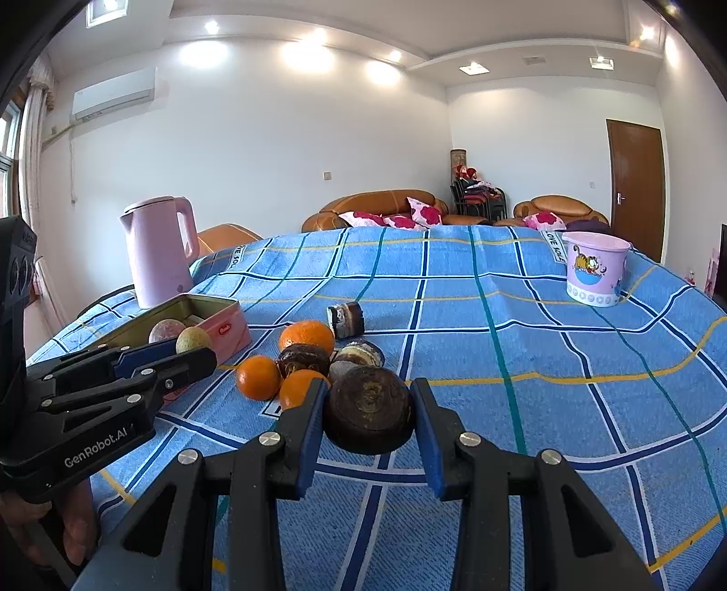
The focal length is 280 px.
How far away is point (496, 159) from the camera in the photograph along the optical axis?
3465 millimetres

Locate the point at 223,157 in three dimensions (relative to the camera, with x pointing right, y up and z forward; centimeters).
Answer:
(-126.0, 136.8, 194.3)

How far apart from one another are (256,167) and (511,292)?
8.442ft

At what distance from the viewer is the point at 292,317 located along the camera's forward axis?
317 mm

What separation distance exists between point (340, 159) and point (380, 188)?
657mm

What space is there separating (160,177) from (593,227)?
173.75 inches

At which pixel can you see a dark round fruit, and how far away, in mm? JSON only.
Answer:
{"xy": [369, 417], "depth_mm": 99}

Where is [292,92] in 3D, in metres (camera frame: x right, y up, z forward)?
(-0.761, 2.255, 2.114)

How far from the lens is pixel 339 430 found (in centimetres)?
9.9

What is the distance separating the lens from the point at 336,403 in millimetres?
103

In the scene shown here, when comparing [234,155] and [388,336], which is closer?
[388,336]

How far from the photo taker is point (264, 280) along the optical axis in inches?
18.34

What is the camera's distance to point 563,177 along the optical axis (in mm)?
2827

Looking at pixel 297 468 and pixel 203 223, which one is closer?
pixel 297 468

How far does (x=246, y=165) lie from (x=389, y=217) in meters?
1.51

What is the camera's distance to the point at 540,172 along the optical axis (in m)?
3.06

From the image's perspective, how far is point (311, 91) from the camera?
2.23 meters

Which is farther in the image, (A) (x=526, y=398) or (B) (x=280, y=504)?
(A) (x=526, y=398)
